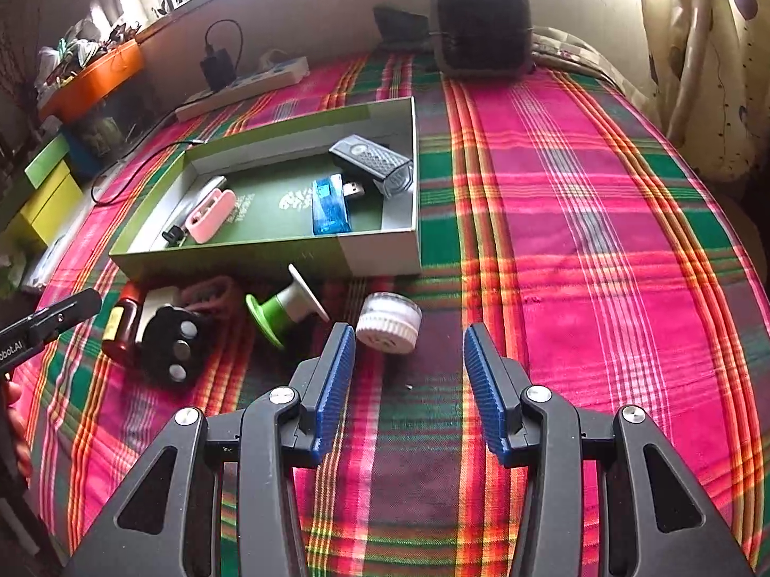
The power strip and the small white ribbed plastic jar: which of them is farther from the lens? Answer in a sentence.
The power strip sits farther back.
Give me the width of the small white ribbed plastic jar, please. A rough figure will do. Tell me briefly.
3 centimetres wide.
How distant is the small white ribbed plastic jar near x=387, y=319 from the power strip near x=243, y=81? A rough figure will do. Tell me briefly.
Roughly 51 centimetres.
